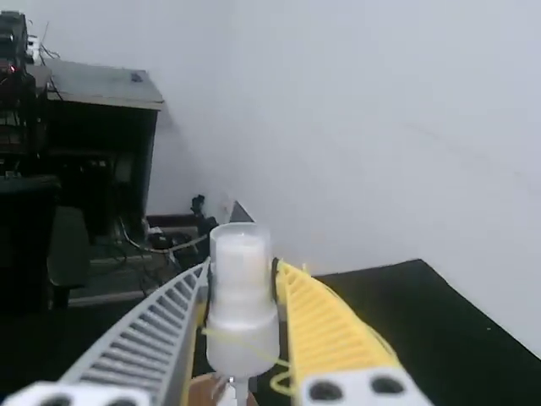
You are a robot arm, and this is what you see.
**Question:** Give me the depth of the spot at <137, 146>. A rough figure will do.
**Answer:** 1.85 m

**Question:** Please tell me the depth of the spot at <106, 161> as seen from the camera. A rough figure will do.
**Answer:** 1.84 m

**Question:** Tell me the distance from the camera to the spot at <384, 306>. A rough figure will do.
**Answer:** 0.69 m

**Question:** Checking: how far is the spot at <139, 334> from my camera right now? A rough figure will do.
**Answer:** 0.09 m

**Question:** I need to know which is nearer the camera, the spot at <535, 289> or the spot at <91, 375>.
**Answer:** The spot at <91, 375>

